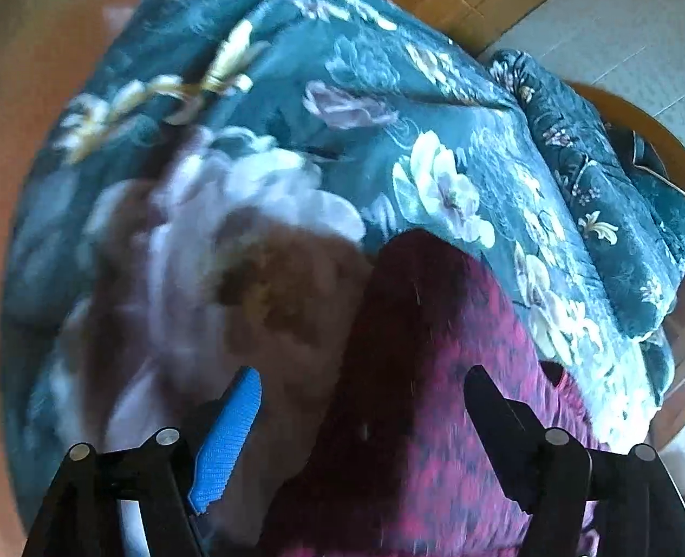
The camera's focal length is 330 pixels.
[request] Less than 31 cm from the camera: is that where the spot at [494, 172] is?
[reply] No.
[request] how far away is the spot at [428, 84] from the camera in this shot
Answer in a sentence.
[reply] That's 49.8 cm.
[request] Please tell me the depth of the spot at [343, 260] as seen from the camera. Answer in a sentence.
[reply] The depth is 22.9 cm.
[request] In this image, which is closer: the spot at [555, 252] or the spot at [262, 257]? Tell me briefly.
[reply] Looks like the spot at [262, 257].
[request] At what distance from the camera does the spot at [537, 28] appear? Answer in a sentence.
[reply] I'd estimate 145.4 cm.
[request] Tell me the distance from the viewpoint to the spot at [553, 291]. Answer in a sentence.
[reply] The spot at [553, 291] sits about 44.5 cm away.
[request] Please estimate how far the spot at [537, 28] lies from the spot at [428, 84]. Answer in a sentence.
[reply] I get 199.0 cm.
